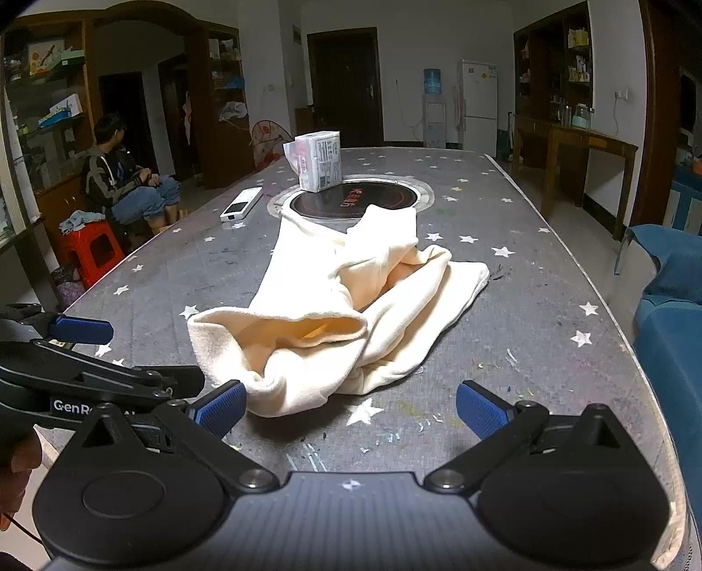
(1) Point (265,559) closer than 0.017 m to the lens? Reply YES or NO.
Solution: NO.
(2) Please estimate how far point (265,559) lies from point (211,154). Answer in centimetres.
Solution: The distance is about 421.4 cm.
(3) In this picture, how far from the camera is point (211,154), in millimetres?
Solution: Estimated at 3424 mm.
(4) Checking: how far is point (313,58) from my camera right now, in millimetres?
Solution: Depth: 3849 mm.
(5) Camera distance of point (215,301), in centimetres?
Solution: Maybe 33.3 cm.
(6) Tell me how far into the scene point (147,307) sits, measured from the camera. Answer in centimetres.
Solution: Point (147,307) sits about 33.5 cm away.
